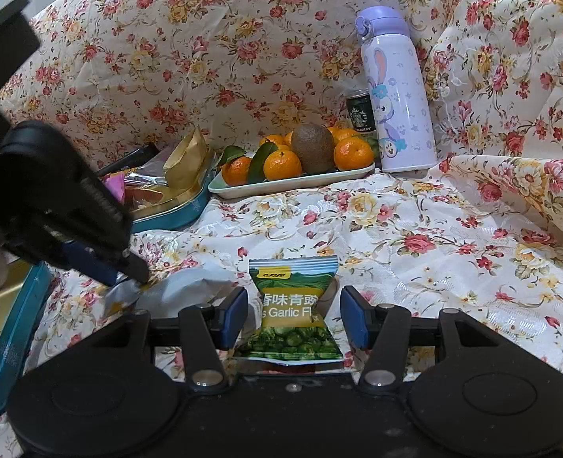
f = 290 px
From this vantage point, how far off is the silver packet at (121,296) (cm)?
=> About 18.5 centimeters
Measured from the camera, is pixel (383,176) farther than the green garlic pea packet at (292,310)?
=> Yes
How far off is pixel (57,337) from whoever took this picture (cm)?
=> About 18.4 centimeters
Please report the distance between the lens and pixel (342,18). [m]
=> About 0.292 meters
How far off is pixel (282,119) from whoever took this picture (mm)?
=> About 406 millimeters
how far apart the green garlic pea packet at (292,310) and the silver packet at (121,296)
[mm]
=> About 135 millimeters
